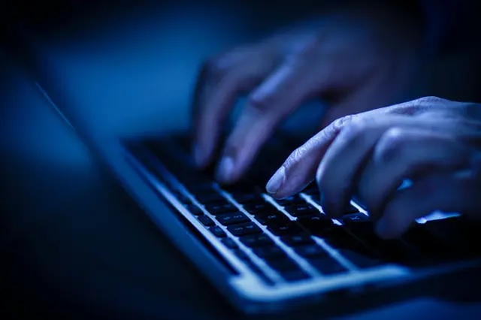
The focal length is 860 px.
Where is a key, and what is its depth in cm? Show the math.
Position in the image: (361, 259)
Edge pixels: (337, 251), (385, 263)
Apparent size = √((385 - 337)² + (263 - 251)²) = 49 px
Physical size ≈ 2.2 cm
Depth = focal length · physical size / apparent size = 860 · 2.2 / 49 = 38.6 cm
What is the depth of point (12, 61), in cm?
56.1
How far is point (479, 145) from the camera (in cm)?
41.3
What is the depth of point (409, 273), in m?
0.375
